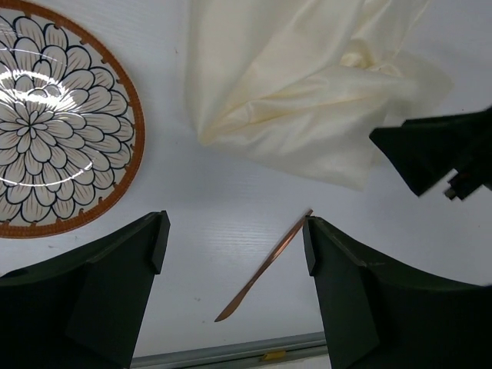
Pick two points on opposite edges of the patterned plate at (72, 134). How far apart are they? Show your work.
Physical size ~ 18.5 cm
Opposite edges: (72, 21), (72, 228)
Size in the image = 228 - 21 = 207 px
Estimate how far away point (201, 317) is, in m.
0.419
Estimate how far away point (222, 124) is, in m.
0.346
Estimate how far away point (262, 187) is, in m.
0.398
